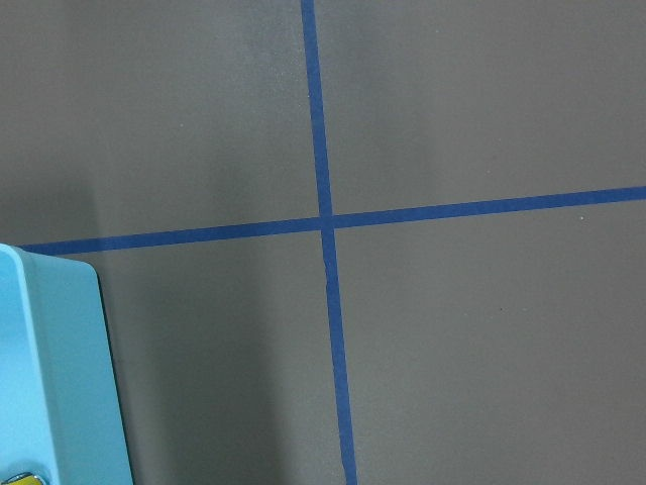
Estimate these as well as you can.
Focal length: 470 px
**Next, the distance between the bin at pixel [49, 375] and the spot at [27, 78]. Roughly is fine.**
233 mm

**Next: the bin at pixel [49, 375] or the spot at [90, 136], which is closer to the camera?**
The bin at pixel [49, 375]

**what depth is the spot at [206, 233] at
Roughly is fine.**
354 mm

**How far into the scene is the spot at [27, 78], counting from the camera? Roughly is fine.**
357 mm

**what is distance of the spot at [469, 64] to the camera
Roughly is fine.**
352 mm

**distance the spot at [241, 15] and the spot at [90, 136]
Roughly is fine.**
148 mm

